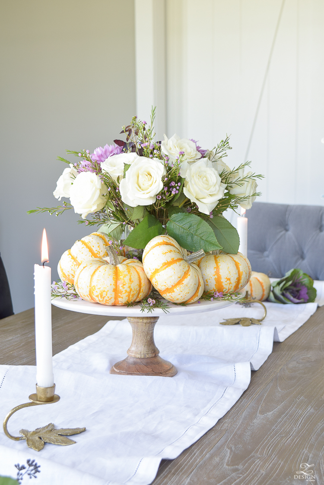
estimated depth of the floral arrangement at (157, 190) (mm): 938
the white and orange striped pumpkin at (112, 281) observed depth (mm): 918
the floral arrangement at (157, 190) ↔ the white cake stand at (141, 332) distance (mm): 225
distance from camera to the white cake stand (mm): 1024
